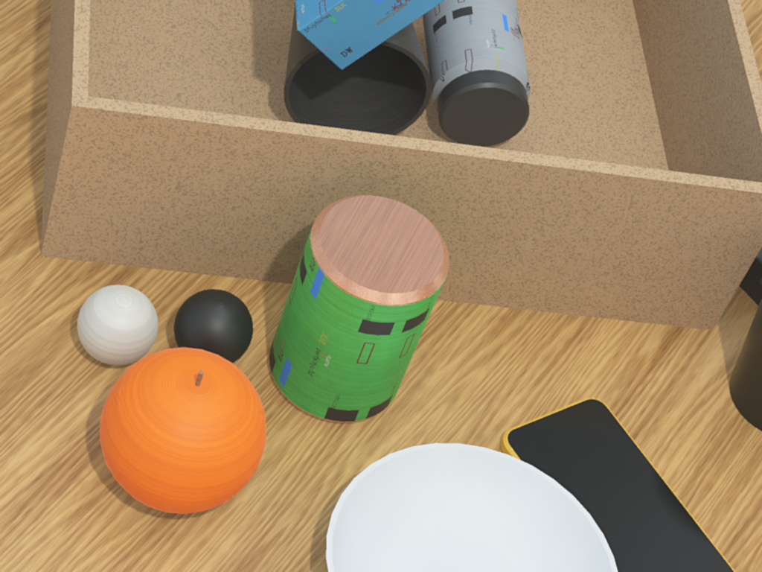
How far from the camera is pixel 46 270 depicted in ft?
3.860

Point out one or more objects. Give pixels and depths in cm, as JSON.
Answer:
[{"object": "can", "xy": [357, 307], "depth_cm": 108.4}]

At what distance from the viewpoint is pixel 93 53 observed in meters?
1.290

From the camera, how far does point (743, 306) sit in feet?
4.250

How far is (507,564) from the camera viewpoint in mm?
1122

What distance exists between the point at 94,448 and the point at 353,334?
14.8 centimetres

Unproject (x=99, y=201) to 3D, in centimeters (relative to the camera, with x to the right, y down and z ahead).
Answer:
(-15.2, -4.5, 115.1)

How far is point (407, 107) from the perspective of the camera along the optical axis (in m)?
1.289

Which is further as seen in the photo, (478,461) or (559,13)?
(559,13)

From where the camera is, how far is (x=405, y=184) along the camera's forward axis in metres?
1.158

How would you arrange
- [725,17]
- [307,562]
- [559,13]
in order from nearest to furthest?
[307,562] < [725,17] < [559,13]

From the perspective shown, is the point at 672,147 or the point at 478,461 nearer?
the point at 478,461

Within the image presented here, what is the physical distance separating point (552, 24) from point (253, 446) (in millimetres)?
468

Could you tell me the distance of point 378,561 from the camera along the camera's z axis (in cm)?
110.0

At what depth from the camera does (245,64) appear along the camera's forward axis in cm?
131.7

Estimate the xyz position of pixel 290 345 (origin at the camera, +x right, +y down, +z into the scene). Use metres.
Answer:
(-0.048, 0.032, 1.134)

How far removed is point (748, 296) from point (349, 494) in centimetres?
33.6

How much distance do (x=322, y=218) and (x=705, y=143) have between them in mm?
304
